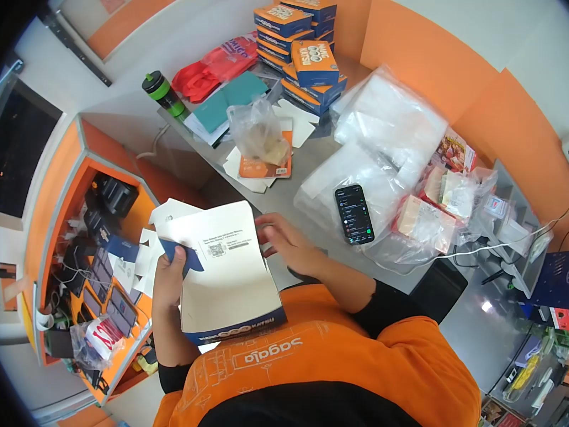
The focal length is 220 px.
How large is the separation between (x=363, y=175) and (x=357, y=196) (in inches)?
2.69

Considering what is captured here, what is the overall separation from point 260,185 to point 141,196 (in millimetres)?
483

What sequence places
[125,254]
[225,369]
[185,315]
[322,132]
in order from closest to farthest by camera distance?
[225,369] < [185,315] < [125,254] < [322,132]

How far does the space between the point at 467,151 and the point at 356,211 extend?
53.3cm

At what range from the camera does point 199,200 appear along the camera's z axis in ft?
5.23

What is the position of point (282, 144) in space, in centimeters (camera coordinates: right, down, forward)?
(-0.8, -20.5, 63.1)

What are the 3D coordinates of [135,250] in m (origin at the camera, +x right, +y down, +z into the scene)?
(-0.494, 0.118, 0.585)

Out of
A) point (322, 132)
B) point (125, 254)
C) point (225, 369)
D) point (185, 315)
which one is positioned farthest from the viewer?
point (322, 132)

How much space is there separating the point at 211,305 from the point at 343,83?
691mm

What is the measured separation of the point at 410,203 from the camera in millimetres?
517

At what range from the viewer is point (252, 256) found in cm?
39.1

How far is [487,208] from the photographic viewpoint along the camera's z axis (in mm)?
488

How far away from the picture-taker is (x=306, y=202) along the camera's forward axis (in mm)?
625

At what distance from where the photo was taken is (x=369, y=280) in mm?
360

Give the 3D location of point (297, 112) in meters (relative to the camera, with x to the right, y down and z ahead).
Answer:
(0.037, -0.336, 0.670)

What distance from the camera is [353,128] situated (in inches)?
24.55

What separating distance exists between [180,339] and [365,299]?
0.35m

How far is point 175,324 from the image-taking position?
326 mm

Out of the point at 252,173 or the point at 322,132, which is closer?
the point at 252,173

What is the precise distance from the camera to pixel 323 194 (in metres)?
0.62

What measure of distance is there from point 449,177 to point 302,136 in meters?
0.46
